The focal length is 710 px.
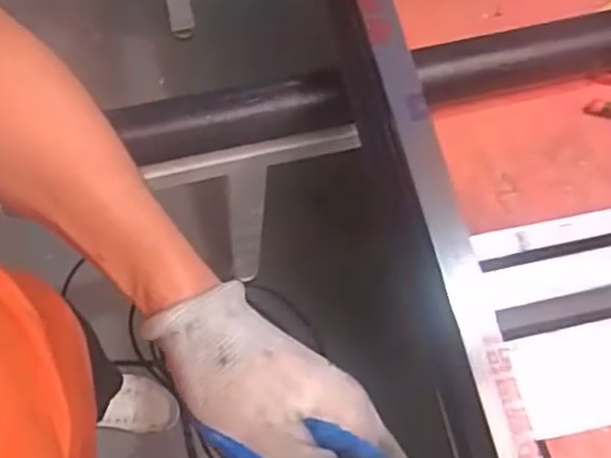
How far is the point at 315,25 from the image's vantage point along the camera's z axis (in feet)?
5.100

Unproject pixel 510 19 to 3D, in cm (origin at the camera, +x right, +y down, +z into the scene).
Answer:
(23.1, -24.2, 84.5)

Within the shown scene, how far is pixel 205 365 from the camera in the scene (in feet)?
1.089

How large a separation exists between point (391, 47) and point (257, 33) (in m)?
1.045

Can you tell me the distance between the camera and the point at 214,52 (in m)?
1.599

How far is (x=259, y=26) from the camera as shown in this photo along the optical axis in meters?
1.625

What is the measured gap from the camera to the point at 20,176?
385 millimetres

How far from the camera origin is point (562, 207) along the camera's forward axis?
807 millimetres

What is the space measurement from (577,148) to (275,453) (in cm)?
61.4

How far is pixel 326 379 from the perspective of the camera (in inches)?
13.49

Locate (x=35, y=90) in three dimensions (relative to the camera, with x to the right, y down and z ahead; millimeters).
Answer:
(-158, -80, 396)

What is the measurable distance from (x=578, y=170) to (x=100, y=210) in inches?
23.79

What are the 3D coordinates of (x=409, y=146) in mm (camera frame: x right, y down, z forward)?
(83, -69, 602)

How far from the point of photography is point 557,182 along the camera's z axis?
81.3cm

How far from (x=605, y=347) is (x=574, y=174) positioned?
7.48 inches

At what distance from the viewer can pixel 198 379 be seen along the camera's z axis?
1.088ft

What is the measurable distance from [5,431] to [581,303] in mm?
511
